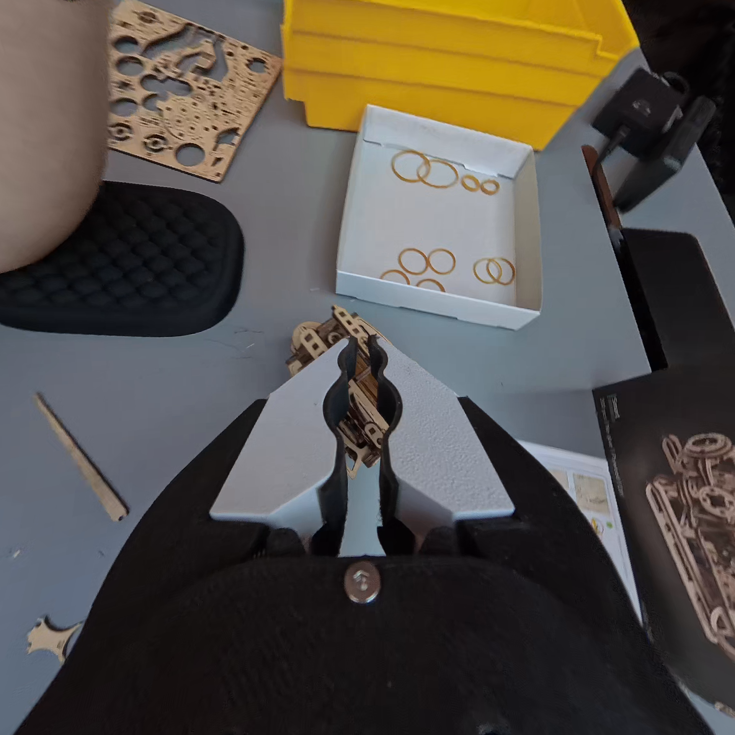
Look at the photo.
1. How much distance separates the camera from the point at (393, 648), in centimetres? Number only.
4.3
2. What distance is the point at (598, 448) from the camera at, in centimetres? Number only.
26.0
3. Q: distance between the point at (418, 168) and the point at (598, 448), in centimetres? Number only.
31.2
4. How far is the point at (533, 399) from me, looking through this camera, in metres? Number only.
0.265
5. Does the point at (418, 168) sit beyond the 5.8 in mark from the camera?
yes
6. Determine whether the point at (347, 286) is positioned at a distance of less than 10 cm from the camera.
no
